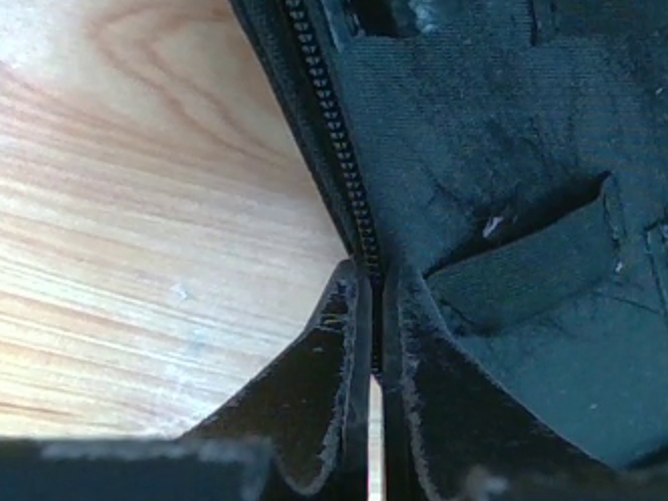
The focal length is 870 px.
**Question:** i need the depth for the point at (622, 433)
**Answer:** 208 millimetres

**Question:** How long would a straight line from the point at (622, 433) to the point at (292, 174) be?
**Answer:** 108 millimetres

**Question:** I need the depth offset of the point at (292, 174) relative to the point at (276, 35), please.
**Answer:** 32 millimetres

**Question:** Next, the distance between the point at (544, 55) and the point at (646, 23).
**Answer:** 19 millimetres

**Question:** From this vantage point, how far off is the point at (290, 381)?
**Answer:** 94 millimetres

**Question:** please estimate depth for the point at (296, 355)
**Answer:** 103 millimetres

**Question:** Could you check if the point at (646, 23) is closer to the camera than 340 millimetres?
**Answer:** yes

